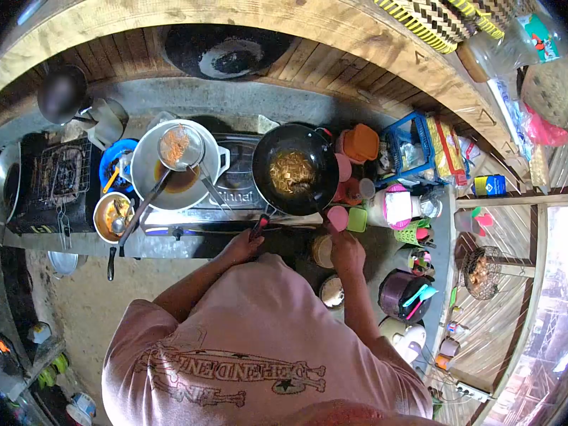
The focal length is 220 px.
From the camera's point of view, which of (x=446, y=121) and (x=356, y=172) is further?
(x=356, y=172)

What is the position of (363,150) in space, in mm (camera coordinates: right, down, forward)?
(351, -278, 890)

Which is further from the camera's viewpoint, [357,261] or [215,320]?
[357,261]

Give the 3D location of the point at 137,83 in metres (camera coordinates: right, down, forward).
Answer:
(-0.493, -0.444, 0.515)

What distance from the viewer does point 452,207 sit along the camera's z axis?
0.910 meters

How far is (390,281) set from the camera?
1019mm

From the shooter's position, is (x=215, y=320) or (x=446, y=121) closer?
(x=215, y=320)

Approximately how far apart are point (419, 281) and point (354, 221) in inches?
19.07

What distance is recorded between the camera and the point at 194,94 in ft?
2.173

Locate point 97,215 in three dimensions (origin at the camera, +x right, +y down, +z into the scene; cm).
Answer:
(-71.9, -0.1, 61.2)

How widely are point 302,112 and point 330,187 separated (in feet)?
1.214

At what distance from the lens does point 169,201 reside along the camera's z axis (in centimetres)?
63.6

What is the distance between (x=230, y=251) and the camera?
562 mm

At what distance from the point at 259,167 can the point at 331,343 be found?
540 mm

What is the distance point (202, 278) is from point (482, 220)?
1238 millimetres

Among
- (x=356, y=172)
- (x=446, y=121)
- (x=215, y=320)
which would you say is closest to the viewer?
(x=215, y=320)

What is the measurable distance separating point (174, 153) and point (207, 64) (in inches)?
12.40

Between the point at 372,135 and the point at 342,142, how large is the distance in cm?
14.3

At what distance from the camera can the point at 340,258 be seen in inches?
21.36

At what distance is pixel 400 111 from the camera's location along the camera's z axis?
0.765m

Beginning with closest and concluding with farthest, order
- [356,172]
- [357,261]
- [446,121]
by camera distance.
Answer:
[357,261]
[446,121]
[356,172]

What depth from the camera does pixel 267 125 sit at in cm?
88.0

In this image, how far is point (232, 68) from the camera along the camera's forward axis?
40.8 centimetres
